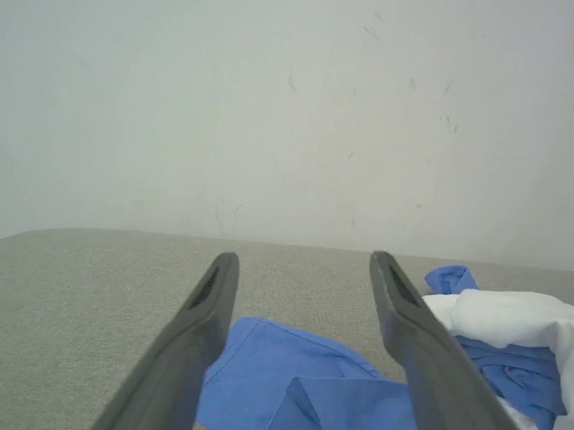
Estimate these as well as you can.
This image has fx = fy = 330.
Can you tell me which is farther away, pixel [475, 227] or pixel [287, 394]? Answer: Pixel [475, 227]
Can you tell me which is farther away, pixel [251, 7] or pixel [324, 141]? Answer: Pixel [324, 141]
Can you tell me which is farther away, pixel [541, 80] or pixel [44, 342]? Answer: Pixel [541, 80]
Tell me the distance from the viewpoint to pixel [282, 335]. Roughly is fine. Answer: 30 centimetres
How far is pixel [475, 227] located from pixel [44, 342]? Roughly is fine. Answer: 70 centimetres
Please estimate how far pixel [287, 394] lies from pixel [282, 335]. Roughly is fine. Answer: 7 centimetres
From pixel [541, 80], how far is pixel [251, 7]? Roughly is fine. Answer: 51 centimetres
